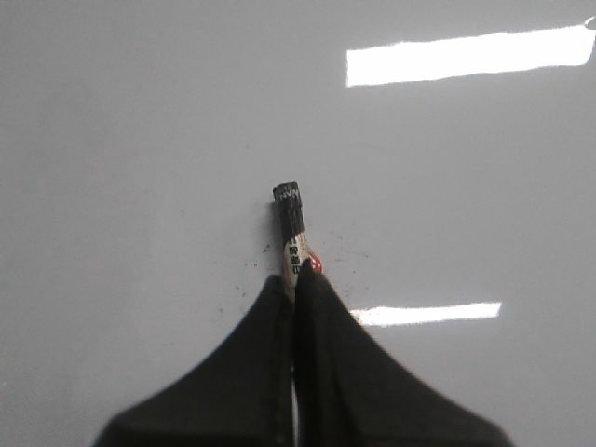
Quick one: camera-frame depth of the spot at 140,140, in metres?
0.391 metres.
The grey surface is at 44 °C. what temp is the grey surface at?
44 °C
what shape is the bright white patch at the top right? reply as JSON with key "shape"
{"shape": "long thin rectangle"}
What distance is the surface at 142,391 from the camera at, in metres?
0.338 metres.
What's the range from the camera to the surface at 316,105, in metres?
0.397 metres.
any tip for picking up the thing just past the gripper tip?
grip gently across its narrow width
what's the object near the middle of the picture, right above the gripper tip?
It looks like a marker pen with a black end, a pale body and a bit of red.
